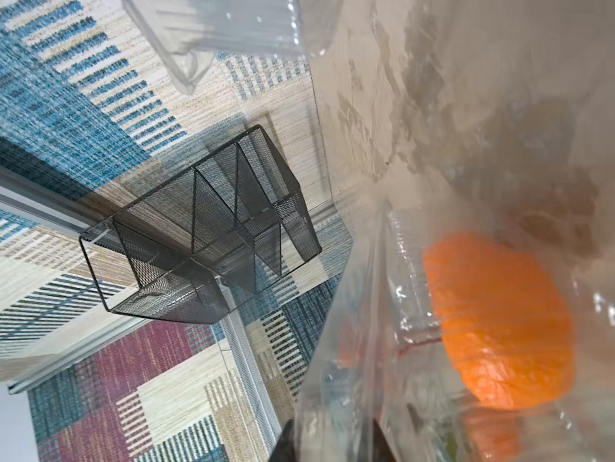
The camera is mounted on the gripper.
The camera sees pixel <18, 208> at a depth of 0.391 metres.
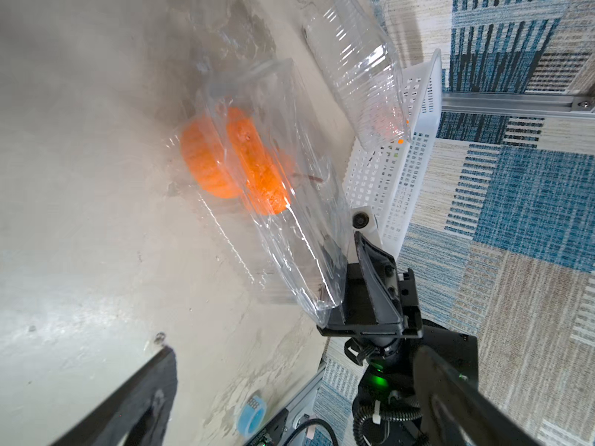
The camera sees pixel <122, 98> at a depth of 0.156 metres.
